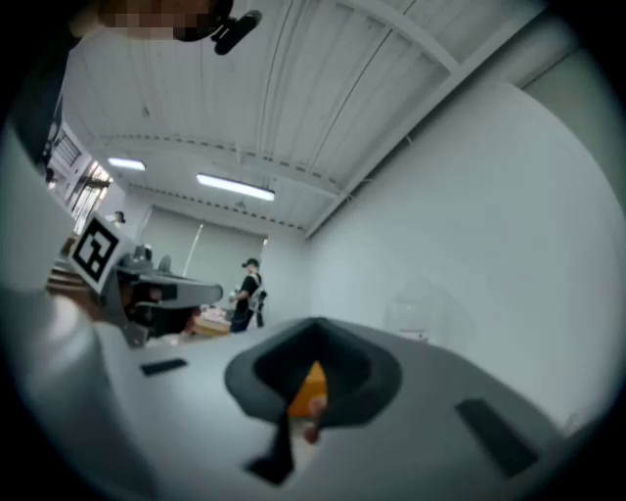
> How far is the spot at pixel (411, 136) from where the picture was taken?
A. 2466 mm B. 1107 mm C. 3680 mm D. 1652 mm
B. 1107 mm
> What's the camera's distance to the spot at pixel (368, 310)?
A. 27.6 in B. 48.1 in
B. 48.1 in
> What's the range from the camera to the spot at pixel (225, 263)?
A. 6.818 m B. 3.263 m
B. 3.263 m
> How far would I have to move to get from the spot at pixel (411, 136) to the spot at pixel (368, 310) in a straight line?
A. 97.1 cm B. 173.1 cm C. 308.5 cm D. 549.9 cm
B. 173.1 cm
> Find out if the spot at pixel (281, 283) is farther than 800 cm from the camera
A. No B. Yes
A. No
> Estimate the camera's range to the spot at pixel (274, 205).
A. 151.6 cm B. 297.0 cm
B. 297.0 cm
